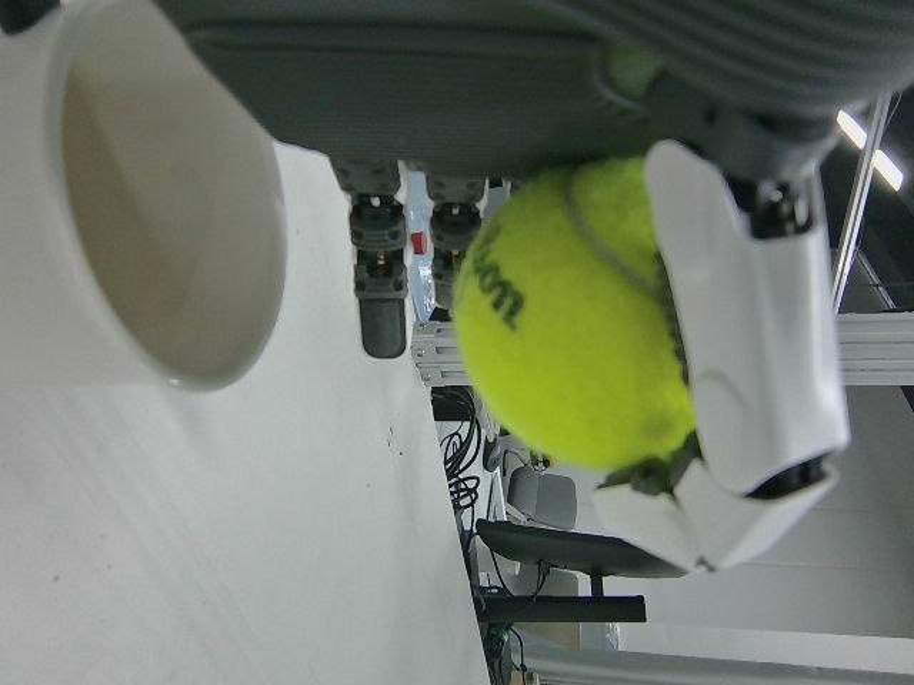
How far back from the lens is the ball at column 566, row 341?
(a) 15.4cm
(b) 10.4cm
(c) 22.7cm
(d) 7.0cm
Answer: (b) 10.4cm
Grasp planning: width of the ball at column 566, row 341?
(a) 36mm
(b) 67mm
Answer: (a) 36mm
